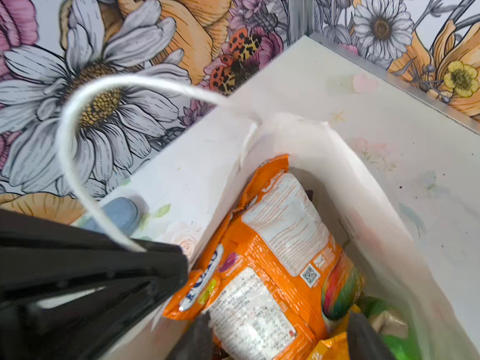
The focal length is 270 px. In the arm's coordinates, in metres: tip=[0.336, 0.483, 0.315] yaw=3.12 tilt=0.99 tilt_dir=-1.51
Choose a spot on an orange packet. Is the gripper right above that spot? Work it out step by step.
Orange packet: at (267, 237)
Where the gripper would land: (293, 334)
Gap right in the image ≈ -0.014 m
Gap up in the image ≈ 0.056 m
Image right, in the arm's axes = (cos(yaw), sin(yaw)) = (cos(3.12), sin(3.12)) = (-1.000, 0.022)
Image up, in the arm's axes = (-sin(yaw), cos(yaw)) = (-0.022, -1.000)
Move = gap right × image right + gap up × image up = -0.014 × (-1.000, 0.022) + 0.056 × (-0.022, -1.000) = (0.013, -0.056) m
New position = tip + move = (0.336, 0.483) + (0.013, -0.056) = (0.349, 0.427) m
Length of the move = √(0.013² + (-0.056)²) = 0.057 m
Lined up (within 0.02 m)? 0.057 ≥ 0.02, so no
